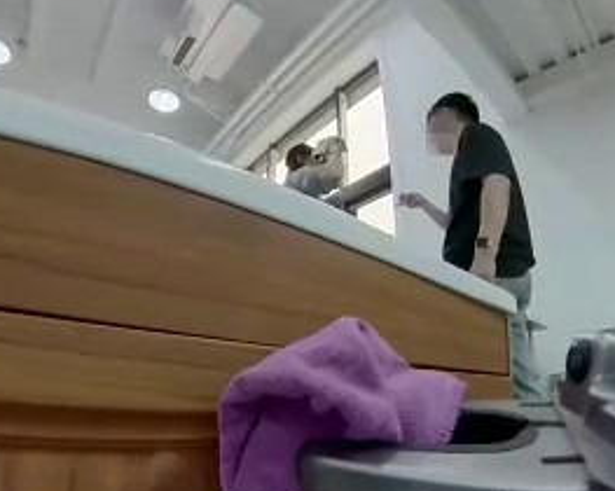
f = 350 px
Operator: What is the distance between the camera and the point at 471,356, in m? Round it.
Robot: 0.32 m.
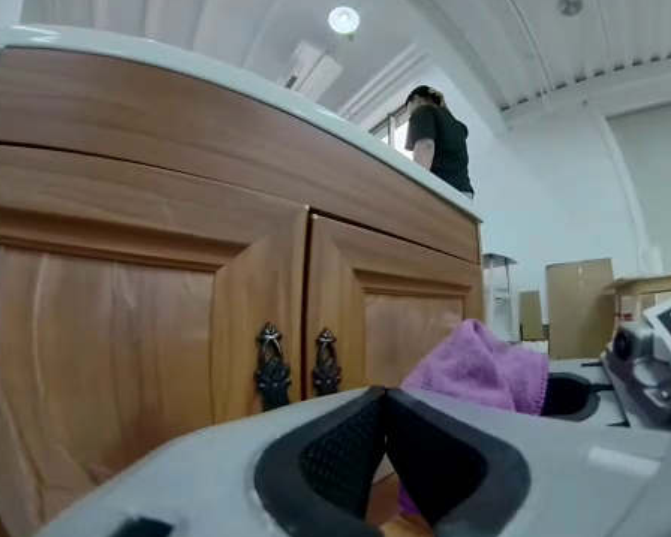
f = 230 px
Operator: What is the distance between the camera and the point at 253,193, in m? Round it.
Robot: 0.14 m.
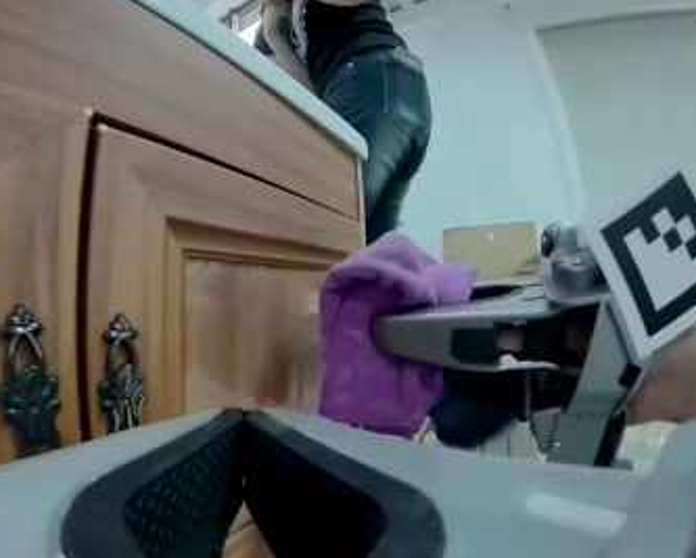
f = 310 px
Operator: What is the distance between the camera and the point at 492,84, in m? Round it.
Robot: 2.21 m.
